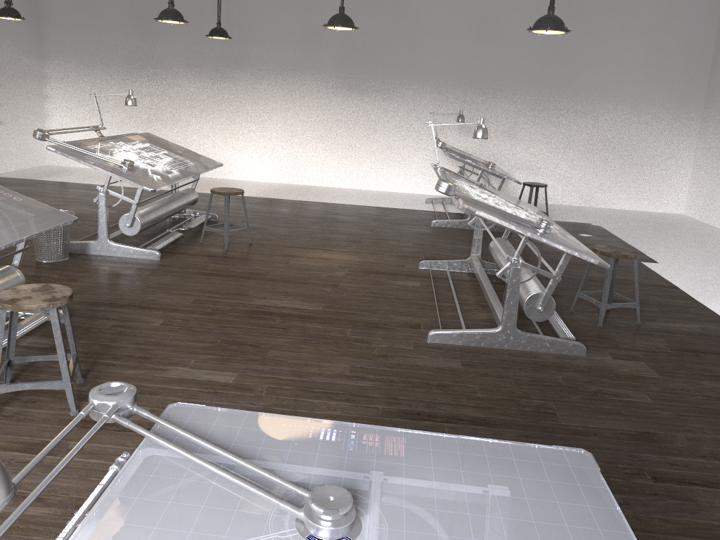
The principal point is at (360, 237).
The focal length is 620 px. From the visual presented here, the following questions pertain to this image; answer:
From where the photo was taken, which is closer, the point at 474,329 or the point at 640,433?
the point at 640,433

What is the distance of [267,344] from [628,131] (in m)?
7.95

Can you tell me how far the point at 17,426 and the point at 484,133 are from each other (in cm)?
339

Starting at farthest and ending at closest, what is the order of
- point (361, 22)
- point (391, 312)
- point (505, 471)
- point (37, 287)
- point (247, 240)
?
point (361, 22) > point (247, 240) > point (391, 312) > point (37, 287) > point (505, 471)

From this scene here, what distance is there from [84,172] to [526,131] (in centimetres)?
700

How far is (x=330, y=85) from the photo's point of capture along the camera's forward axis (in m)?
9.80

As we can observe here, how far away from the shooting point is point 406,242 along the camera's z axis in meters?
6.56

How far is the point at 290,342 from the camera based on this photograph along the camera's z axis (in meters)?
3.75

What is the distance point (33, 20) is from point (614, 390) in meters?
9.95

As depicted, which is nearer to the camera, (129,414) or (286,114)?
(129,414)

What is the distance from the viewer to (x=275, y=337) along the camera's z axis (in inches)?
149

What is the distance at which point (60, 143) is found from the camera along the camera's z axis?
508 centimetres

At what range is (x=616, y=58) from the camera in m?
9.45

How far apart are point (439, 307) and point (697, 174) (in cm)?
694

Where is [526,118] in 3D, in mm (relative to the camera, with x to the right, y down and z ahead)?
(2609, -1859, 9728)

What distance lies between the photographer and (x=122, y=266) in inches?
198

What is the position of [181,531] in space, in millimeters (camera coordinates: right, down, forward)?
(-282, 463, 980)

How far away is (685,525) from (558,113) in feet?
26.8

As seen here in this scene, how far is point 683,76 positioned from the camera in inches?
372

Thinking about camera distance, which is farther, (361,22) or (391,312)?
(361,22)

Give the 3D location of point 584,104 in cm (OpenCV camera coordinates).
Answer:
(347, -206, 963)

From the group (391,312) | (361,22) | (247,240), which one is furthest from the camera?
(361,22)

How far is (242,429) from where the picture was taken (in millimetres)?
1289
